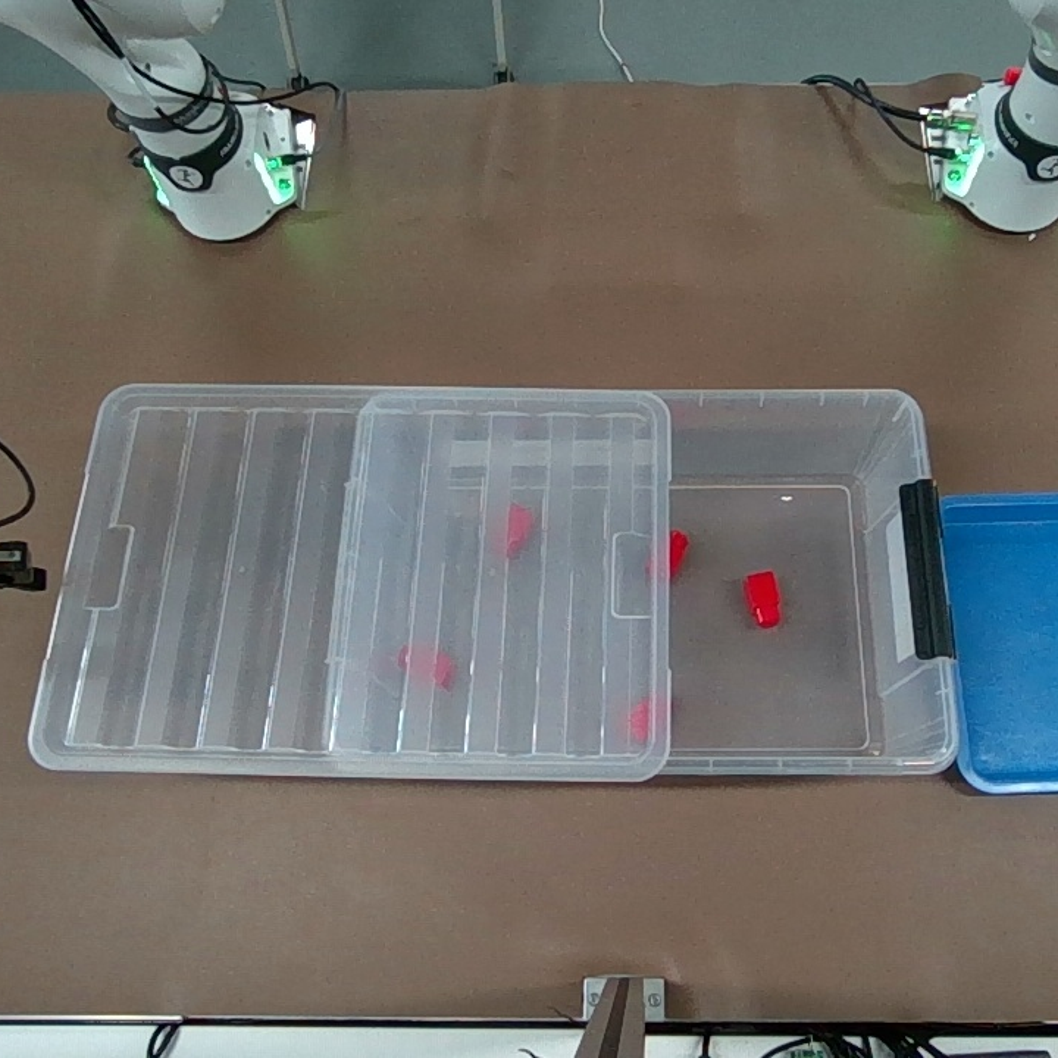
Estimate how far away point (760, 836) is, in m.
1.02
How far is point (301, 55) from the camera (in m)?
2.48
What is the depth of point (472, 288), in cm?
127.1
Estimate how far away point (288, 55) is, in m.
2.44
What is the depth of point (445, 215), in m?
1.32
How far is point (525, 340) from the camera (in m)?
1.24
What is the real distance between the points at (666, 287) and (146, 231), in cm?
72.0
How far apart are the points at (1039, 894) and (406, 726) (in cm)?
68.4
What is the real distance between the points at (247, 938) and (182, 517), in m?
0.45
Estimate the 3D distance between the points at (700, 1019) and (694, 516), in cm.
54.5
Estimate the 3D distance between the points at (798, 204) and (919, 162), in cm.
18.8
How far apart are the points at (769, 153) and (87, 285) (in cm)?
95.1
